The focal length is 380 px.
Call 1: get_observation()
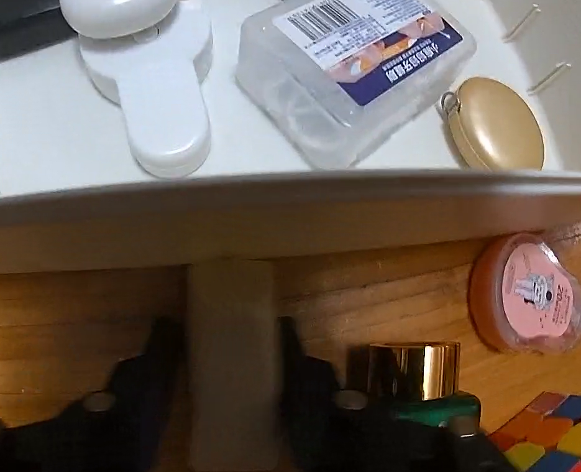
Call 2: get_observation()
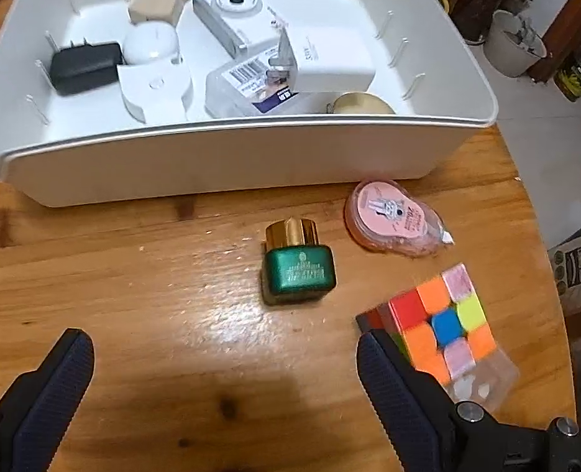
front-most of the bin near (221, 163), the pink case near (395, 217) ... The bin.
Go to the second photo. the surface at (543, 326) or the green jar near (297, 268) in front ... The green jar near (297, 268).
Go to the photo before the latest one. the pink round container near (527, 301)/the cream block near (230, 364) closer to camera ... The cream block.
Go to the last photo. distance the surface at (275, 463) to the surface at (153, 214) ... 173 mm.
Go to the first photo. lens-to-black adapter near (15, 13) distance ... 109 mm.
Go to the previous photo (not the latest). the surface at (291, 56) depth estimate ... 112 mm.
